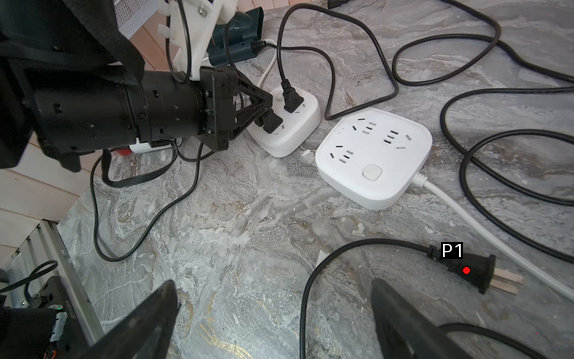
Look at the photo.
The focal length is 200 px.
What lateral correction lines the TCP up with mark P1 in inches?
right: 5.8

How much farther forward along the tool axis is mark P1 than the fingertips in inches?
1.9

